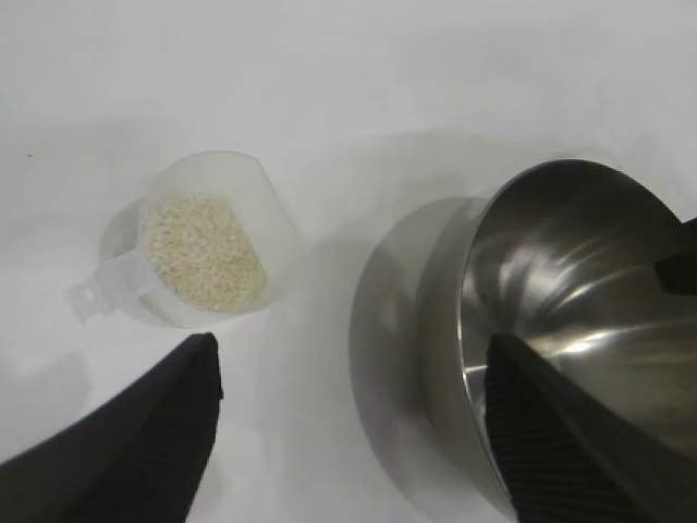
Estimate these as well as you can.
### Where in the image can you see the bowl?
(545,328)

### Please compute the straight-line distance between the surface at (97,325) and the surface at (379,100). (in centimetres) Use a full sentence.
The distance of the surface at (97,325) from the surface at (379,100) is about 22.9 centimeters.

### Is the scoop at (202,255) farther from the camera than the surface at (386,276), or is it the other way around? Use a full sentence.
Seen from the camera, of the scoop at (202,255) and the surface at (386,276) the further one is the surface at (386,276).

